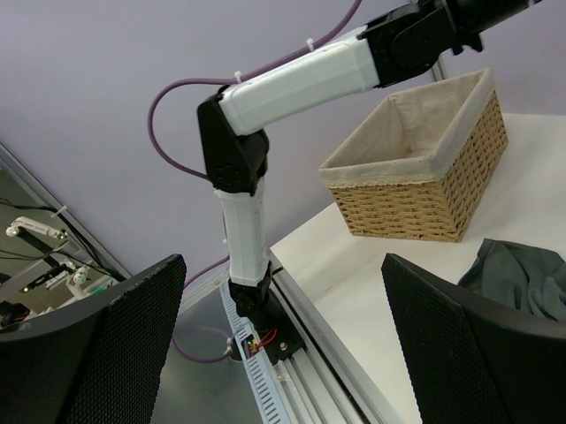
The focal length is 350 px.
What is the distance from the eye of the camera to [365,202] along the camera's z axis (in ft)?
2.317

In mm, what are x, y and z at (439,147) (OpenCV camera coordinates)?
(250, -111, 562)

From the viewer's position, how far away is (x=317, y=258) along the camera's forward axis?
31.49 inches

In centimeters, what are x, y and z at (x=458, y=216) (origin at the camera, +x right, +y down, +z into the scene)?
(30.9, 0.2, 61.8)

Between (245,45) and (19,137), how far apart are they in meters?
0.514

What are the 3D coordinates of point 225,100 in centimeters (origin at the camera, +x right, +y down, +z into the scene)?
(-7.1, -13.4, 40.1)

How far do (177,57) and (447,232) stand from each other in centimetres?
66.3

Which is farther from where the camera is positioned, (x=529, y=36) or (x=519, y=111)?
(x=519, y=111)

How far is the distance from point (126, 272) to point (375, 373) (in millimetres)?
640

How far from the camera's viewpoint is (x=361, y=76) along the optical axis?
1.156 ft

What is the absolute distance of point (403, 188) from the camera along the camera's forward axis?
0.621 m

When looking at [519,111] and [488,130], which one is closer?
[488,130]

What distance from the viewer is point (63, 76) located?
687 mm

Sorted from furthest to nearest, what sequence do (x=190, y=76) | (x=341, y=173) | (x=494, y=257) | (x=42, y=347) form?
(x=190, y=76)
(x=341, y=173)
(x=494, y=257)
(x=42, y=347)

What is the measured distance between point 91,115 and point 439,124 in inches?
31.70

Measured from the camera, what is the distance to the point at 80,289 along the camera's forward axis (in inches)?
48.98

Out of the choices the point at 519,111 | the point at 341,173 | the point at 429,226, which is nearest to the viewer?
the point at 429,226

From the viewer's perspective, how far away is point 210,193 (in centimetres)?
87.6

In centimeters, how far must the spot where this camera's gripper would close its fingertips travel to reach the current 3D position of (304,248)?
71.5

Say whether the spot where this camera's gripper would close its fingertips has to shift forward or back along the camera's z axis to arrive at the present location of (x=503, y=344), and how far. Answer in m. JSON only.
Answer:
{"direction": "back", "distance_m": 0.083}

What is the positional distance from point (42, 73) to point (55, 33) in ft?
0.267

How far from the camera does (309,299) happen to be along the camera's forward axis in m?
0.701

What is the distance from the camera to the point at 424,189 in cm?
59.4

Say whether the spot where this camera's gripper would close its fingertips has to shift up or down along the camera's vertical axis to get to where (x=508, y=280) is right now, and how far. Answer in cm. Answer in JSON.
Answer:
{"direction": "down", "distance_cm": 6.9}

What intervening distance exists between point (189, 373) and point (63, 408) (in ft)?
2.338

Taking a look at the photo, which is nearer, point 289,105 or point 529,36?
point 289,105

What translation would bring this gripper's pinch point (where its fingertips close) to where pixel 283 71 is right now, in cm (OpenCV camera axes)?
(-0.2, -17.5, 22.3)
